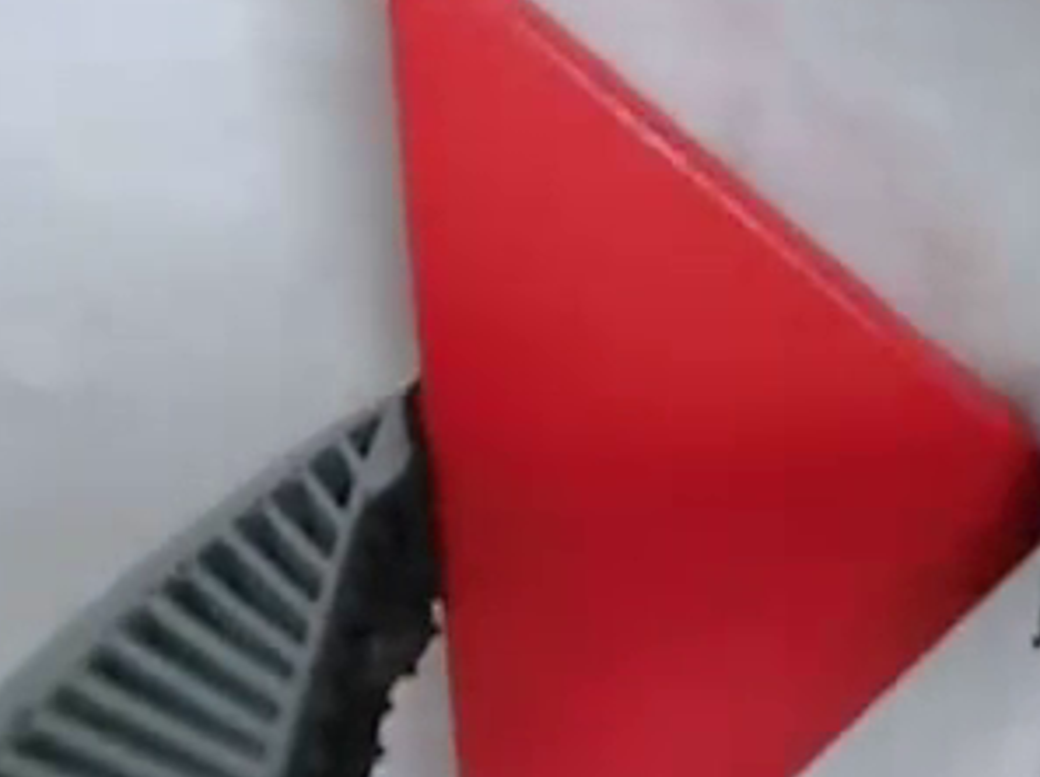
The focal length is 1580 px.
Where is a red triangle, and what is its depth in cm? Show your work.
Position in the image: (726, 495)
Opposite edges: (435, 455), (1000, 401)
Span in the image = √((1000 - 435)² + (455 - 401)²) = 568 px
Real span ≈ 4.1 cm
Distance from the camera = focal length · real span / span in the image = 1580 · 4.1 / 568 = 11.4 cm
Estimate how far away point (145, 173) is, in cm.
11.7
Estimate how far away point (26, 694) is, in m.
0.091
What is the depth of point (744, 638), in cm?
12.0
